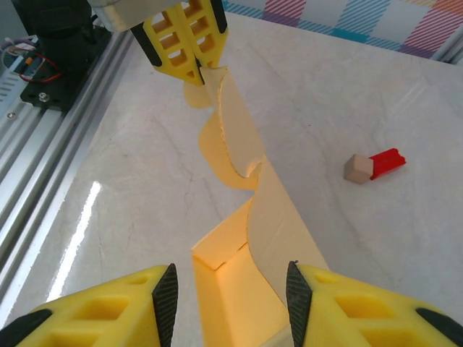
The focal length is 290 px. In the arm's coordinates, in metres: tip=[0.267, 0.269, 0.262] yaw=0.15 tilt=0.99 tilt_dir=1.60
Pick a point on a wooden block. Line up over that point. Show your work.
Wooden block: pixel (359, 166)
Spot straight below the gripper: (189, 321)
Error right in the image ≈ 0.233 m
Error up in the image ≈ 0.202 m
Image right, in the arm's axes = (cos(yaw), sin(yaw)) = (cos(0.15), sin(0.15)) = (0.989, 0.149)
Image up, in the arm's axes = (-sin(yaw), cos(yaw)) = (-0.149, 0.989)
Move = error right × image right + error up × image up = 0.233 × (0.989, 0.149) + 0.202 × (-0.149, 0.989) = (0.200, 0.234) m
Goal = tip + move = (0.267, 0.269) + (0.200, 0.234) = (0.467, 0.503) m
Length of the move = √(0.200² + 0.234²) = 0.308 m
Lined up before the move (within 0.02 m)? 0.308 ≥ 0.02, so no
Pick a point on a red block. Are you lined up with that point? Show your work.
Red block: pixel (386, 162)
Spot straight below the gripper: (189, 321)
Error right in the image ≈ 0.289 m
Error up in the image ≈ 0.221 m
Image right, in the arm's axes = (cos(yaw), sin(yaw)) = (cos(0.15), sin(0.15)) = (0.989, 0.149)
Image up, in the arm's axes = (-sin(yaw), cos(yaw)) = (-0.149, 0.989)
Move = error right × image right + error up × image up = 0.289 × (0.989, 0.149) + 0.221 × (-0.149, 0.989) = (0.253, 0.262) m
Goal = tip + move = (0.267, 0.269) + (0.253, 0.262) = (0.520, 0.531) m
Length of the move = √(0.253² + 0.262²) = 0.364 m
Lined up (within 0.02 m)? 0.364 ≥ 0.02, so no
